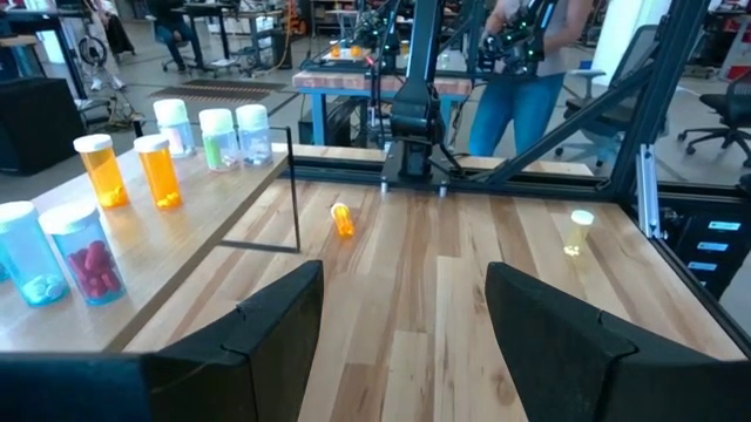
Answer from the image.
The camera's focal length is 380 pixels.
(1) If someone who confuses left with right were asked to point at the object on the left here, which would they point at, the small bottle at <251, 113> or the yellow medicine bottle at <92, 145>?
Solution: The small bottle.
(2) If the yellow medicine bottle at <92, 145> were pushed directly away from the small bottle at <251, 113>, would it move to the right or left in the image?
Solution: Left.
